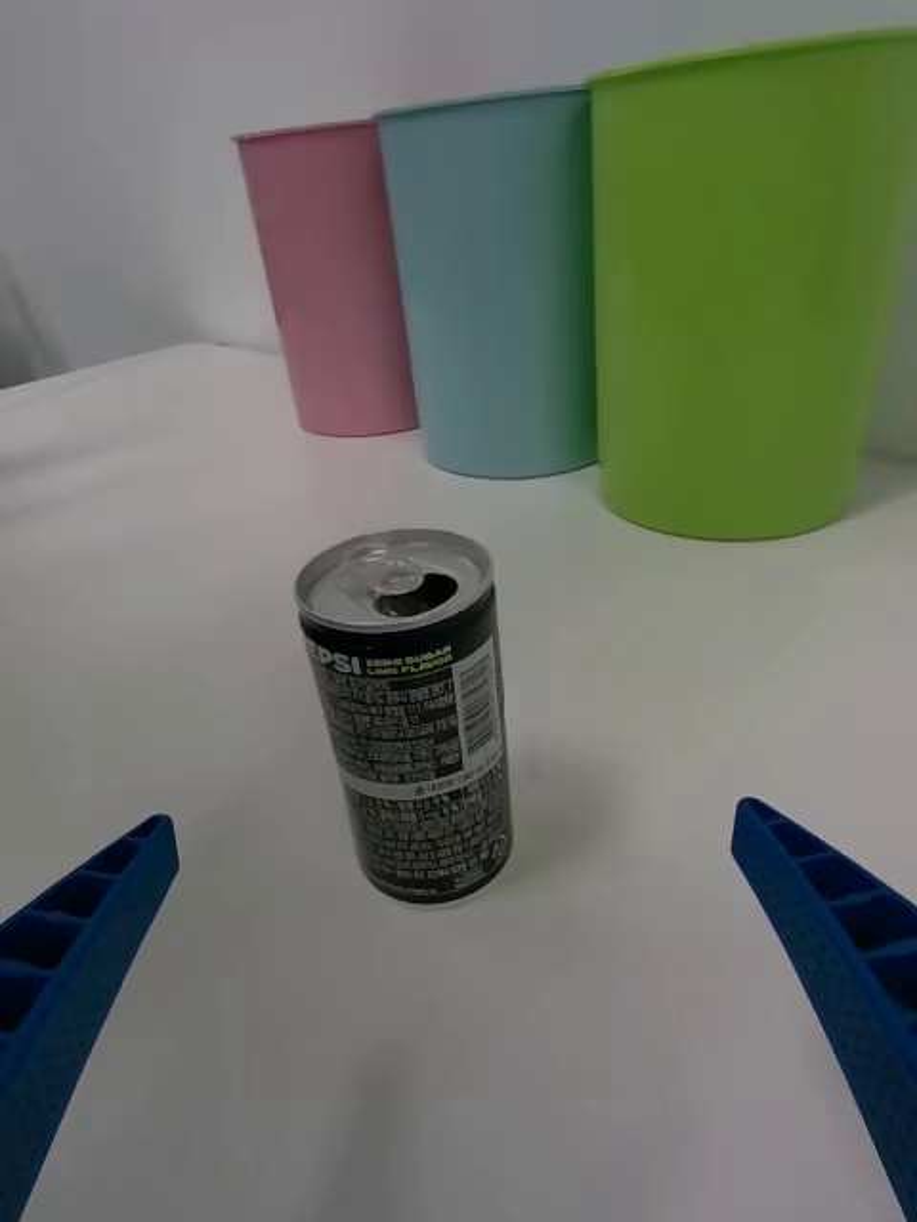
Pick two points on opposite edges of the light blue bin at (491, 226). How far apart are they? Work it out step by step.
True size ≈ 22.0 cm
Edges: (482, 97), (527, 476)
Size in pixels = √((527 − 482)² + (476 − 97)²) = 382 px
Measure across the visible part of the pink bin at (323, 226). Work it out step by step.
True size ≈ 21.7 cm
Edges: (306, 129), (349, 433)
Size in pixels = √((349 − 306)² + (433 − 129)²) = 307 px
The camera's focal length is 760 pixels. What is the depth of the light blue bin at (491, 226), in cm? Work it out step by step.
Depth = focal length × true size / size in pixels = 760 × 22.0 / 382 = 43.8 cm
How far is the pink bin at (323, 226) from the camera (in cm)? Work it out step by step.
Depth = focal length × true size / size in pixels = 760 × 21.7 / 307 = 53.7 cm
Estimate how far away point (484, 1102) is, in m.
0.18
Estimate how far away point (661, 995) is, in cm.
19.9
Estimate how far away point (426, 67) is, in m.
0.60
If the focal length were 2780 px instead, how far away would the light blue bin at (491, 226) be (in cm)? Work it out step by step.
Depth = focal length × true size / size in pixels = 2780 × 22.0 / 382 = 160.1 cm
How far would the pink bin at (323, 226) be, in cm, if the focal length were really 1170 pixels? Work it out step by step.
Depth = focal length × true size / size in pixels = 1170 × 21.7 / 307 = 82.7 cm
